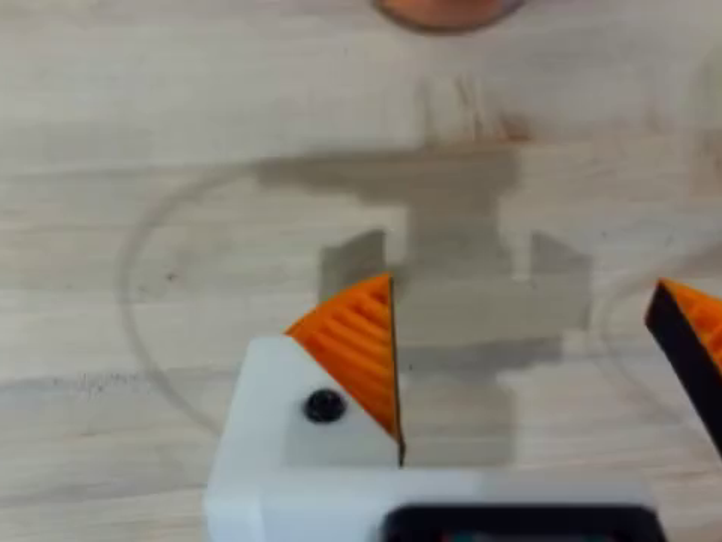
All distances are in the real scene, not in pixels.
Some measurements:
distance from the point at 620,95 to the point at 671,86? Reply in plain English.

As the crow flies, the point at 620,95 to the point at 671,86 is 4 centimetres.

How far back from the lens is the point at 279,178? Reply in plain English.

The point at 279,178 is at a depth of 37 centimetres.

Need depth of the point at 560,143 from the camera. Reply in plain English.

The point at 560,143 is at a depth of 37 centimetres.

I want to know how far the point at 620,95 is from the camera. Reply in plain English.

The depth of the point at 620,95 is 36 centimetres.

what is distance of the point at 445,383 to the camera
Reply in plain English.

The point at 445,383 appears at a camera distance of 38 centimetres.

